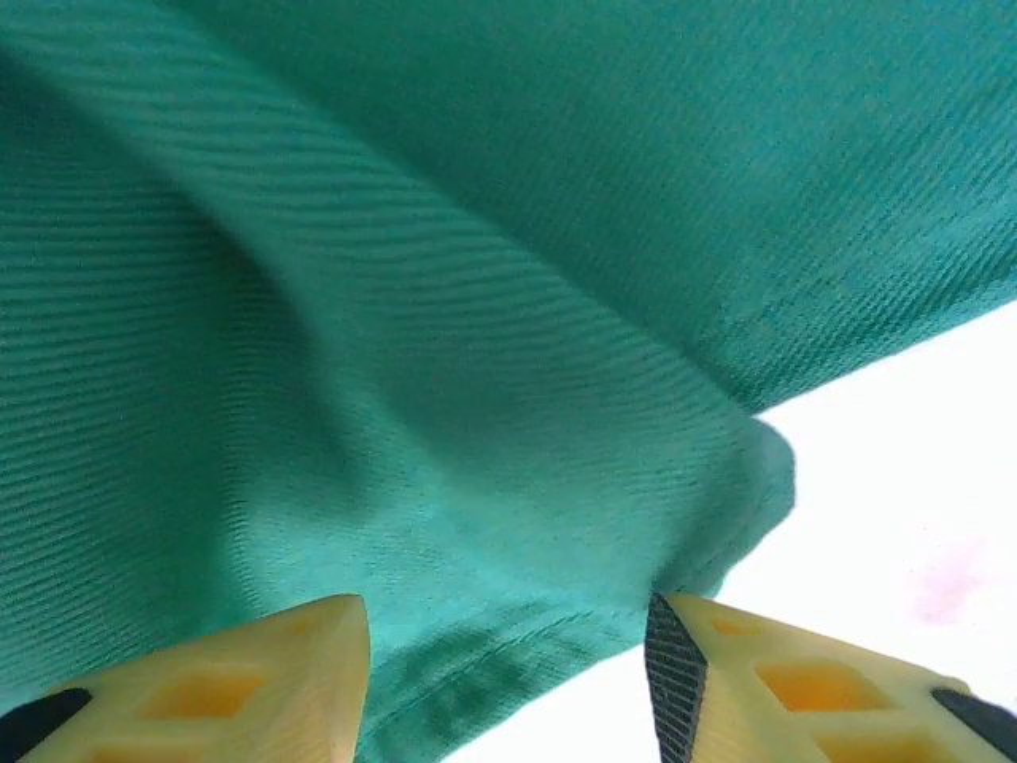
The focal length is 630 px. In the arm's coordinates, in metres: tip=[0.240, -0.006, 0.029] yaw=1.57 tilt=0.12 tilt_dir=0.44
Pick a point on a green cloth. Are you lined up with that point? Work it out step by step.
Green cloth: pixel (410, 305)
Where the gripper would land: (507, 552)
Offset right in the image ≈ -0.012 m
Offset up in the image ≈ 0.048 m
Image right, in the arm's axes = (cos(yaw), sin(yaw)) = (cos(1.57), sin(1.57)) = (0.001, 1.000)
Image up, in the arm's axes = (-sin(yaw), cos(yaw)) = (-1.000, 0.001)
Move = offset right · image right + offset up · image up = -0.012 · (0.001, 1.000) + 0.048 · (-1.000, 0.001) = (-0.048, -0.012) m
Goal = tip + move = (0.240, -0.006) + (-0.048, -0.012) = (0.192, -0.018) m
Distance to move = √((-0.048)² + (-0.012)²) = 0.049 m
Lined up (within 0.02 m)? 0.049 ≥ 0.02, so no
